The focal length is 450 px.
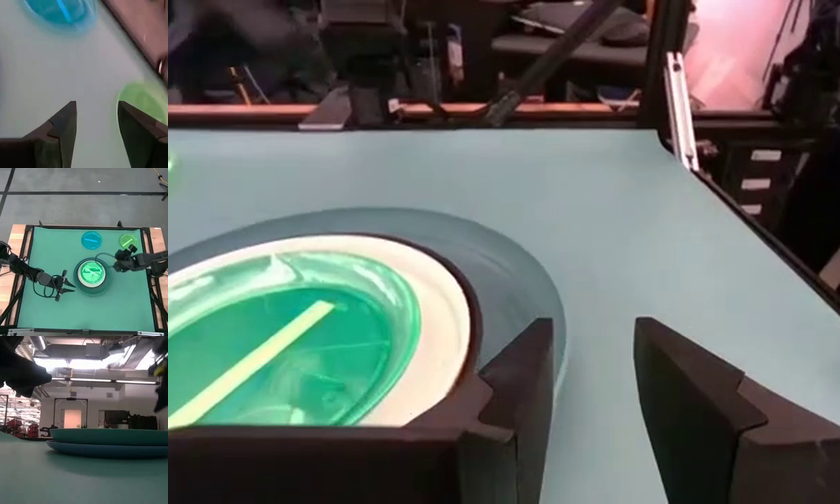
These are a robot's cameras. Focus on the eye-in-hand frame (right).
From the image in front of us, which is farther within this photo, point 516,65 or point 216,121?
point 516,65

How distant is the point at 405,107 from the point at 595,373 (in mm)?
453

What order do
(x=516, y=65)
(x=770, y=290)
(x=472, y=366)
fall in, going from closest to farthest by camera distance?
(x=472, y=366)
(x=770, y=290)
(x=516, y=65)

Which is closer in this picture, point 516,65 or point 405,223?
point 405,223

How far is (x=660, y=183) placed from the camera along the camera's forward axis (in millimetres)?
470

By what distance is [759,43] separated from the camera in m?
2.747

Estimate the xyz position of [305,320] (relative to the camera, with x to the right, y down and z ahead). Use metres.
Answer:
(-0.108, 0.037, 0.260)

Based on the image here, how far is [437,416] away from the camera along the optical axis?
0.203 feet

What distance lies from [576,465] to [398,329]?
0.113 meters

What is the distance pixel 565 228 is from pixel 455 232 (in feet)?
0.374

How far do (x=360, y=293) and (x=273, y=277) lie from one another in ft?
0.170

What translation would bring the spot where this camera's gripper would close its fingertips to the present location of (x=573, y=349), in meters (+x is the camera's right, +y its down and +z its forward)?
(0.022, 0.040, 0.167)

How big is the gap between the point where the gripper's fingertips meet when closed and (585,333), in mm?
183

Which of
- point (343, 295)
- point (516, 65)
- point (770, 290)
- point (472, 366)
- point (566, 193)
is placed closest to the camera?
point (472, 366)

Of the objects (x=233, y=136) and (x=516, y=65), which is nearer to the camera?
(x=233, y=136)

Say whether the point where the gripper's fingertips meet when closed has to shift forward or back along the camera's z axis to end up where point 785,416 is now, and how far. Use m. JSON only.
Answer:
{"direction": "back", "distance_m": 0.050}

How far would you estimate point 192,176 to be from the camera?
1.558 feet

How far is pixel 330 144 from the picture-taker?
54.5 cm

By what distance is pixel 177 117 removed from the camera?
1.964 ft

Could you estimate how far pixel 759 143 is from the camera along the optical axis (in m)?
0.604

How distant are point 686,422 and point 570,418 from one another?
17.2 cm

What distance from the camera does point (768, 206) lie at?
0.661 meters

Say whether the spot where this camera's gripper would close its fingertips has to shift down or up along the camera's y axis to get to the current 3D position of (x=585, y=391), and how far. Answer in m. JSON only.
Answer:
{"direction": "down", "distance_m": 0.057}

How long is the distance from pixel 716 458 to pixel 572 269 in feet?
0.922

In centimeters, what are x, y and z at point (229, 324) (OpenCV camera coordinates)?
(-14.6, 3.9, 25.5)

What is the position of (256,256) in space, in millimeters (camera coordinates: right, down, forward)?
(-144, 3, 280)

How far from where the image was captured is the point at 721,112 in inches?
24.87
